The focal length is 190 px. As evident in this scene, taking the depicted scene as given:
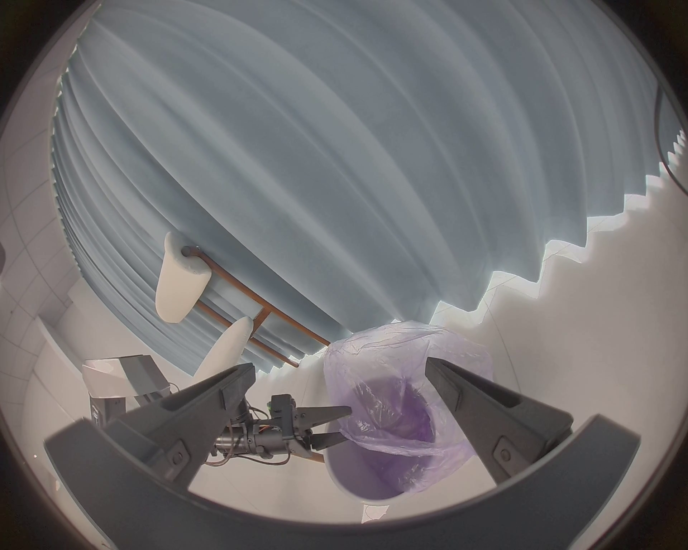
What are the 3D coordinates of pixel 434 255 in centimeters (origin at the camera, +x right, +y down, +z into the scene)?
(20.1, -4.3, 38.0)

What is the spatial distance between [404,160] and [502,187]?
0.206 m

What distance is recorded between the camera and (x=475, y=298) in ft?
1.368

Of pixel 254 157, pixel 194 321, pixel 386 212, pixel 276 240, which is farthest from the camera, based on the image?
pixel 194 321

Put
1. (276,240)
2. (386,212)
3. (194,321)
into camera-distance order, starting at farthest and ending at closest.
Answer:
1. (194,321)
2. (276,240)
3. (386,212)

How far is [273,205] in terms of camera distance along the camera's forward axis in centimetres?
44.2

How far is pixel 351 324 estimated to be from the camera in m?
0.614

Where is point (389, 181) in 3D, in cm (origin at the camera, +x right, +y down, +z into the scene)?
(8.0, -16.1, 29.2)

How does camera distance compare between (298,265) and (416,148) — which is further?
(298,265)

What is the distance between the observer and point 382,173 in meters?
0.288

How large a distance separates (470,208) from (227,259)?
67.0 centimetres

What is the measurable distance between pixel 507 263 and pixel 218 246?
835 millimetres

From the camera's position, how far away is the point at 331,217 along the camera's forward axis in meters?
0.357

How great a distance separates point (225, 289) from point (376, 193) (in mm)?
637

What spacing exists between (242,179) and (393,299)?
0.486 m

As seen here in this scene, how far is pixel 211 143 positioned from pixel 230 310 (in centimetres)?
61.5

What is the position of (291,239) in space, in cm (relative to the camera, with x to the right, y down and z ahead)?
(-13.8, -9.5, 47.7)

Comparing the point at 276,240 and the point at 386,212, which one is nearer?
the point at 386,212

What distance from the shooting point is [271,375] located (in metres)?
0.977

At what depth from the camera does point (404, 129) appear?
0.860ft

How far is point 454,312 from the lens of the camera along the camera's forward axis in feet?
1.723

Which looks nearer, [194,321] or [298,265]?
[298,265]

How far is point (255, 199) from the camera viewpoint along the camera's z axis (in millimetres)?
422
